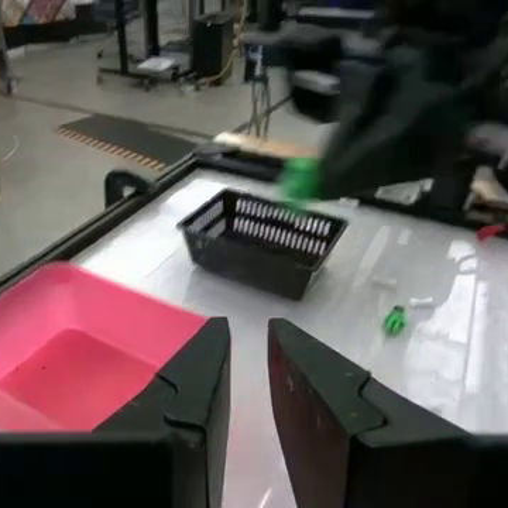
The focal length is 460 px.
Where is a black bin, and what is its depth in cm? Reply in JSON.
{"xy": [278, 263], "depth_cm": 43.6}
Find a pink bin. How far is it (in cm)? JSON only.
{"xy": [61, 347], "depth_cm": 40.3}
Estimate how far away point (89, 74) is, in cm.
469.6
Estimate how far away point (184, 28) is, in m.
4.958
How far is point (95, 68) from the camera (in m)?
4.921
